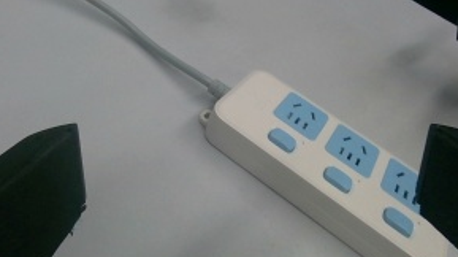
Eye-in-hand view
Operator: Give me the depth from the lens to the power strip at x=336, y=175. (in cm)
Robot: 21.1 cm
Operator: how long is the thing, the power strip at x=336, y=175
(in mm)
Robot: 162 mm
